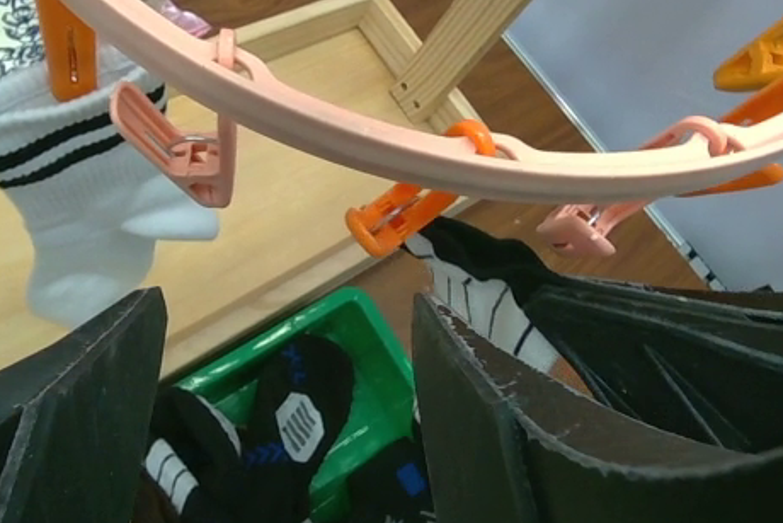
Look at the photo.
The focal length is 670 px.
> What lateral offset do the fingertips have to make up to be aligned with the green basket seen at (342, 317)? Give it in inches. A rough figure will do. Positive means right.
1
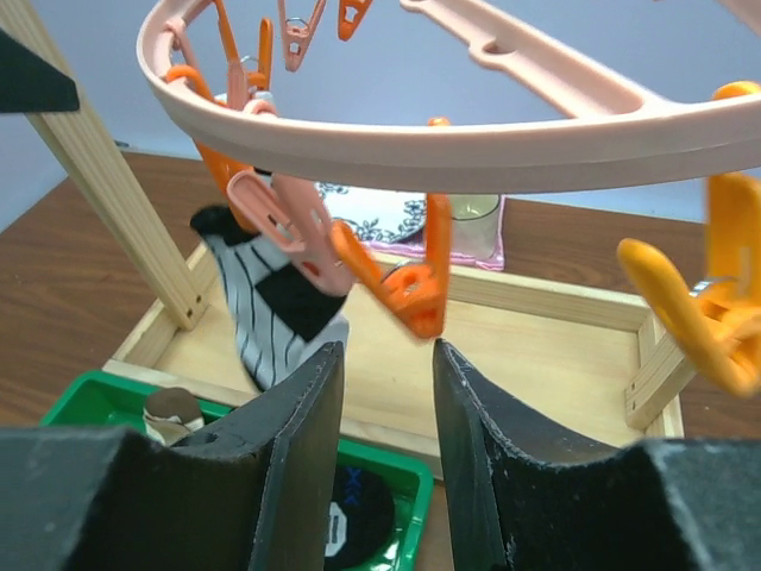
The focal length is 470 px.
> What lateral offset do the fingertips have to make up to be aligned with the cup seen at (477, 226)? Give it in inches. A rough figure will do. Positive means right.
4
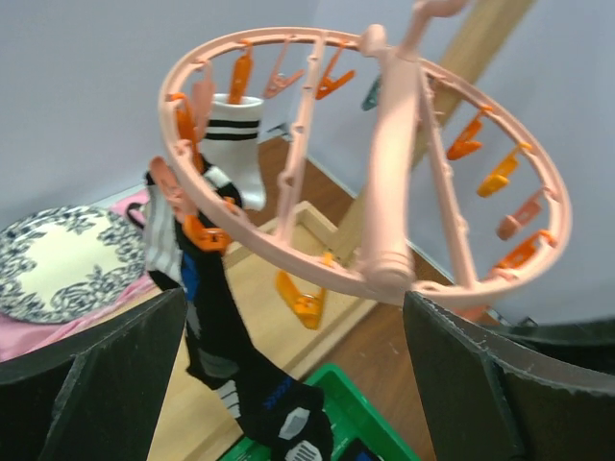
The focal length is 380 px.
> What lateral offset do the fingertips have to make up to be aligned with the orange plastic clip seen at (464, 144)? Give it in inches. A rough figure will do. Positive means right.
7
